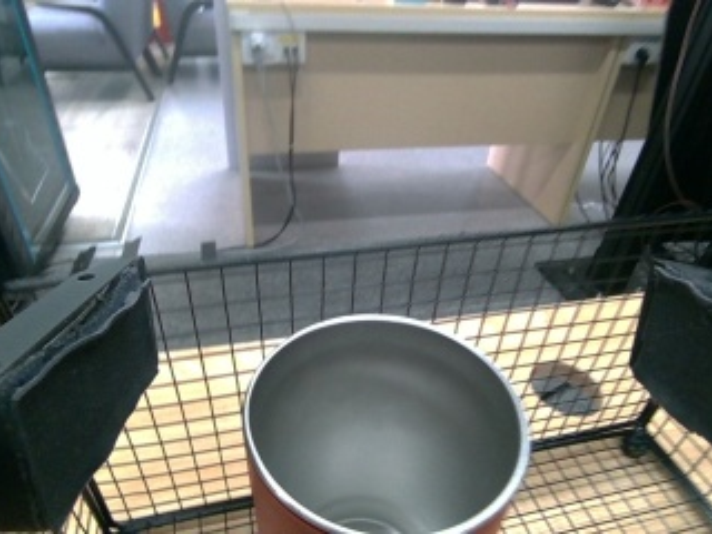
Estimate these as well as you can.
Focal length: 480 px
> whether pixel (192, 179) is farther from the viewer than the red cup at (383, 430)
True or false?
true
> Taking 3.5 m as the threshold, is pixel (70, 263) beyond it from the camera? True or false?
false
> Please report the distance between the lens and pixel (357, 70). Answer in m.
1.391
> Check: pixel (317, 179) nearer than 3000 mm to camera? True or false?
true
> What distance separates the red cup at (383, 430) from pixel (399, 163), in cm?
216.4
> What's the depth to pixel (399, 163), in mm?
2282
